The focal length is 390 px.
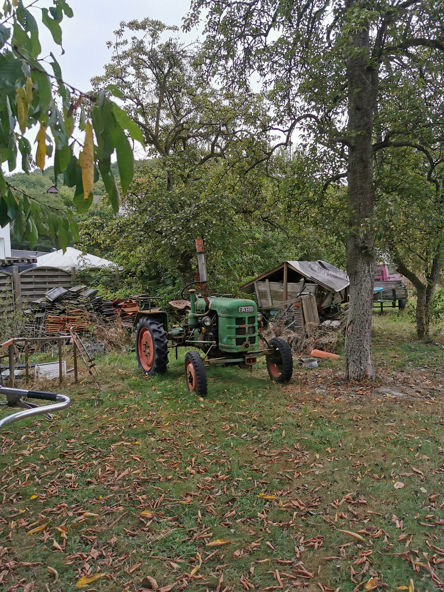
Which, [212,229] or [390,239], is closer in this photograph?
[390,239]

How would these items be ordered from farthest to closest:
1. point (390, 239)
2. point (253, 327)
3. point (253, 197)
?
point (253, 197), point (390, 239), point (253, 327)

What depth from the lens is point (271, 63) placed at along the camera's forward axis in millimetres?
6809

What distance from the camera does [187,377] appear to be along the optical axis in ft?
18.6

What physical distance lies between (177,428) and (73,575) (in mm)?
2161

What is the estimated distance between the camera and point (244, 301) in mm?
5820

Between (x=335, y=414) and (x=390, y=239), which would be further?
(x=390, y=239)

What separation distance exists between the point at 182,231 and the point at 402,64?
6.22 meters

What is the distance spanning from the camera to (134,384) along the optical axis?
20.5 feet

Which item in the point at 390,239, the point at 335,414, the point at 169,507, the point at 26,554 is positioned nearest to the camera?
the point at 26,554

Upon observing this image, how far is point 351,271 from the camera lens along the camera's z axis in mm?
5680

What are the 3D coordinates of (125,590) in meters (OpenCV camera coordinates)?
(-0.51, 1.55, 2.08)

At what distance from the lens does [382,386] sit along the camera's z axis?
564cm

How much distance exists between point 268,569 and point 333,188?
703cm

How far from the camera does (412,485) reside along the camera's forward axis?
305cm

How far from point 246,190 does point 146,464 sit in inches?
331

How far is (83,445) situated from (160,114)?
11691 mm

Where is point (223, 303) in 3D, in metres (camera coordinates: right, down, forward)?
(0.03, 0.12, 5.83)

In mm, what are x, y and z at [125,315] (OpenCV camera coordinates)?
(-2807, 564, 11414)

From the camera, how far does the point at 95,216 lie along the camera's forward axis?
13.6m

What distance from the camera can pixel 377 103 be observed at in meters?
6.14

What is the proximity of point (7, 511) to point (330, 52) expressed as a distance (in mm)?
6331

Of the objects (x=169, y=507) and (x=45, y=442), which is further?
(x=45, y=442)
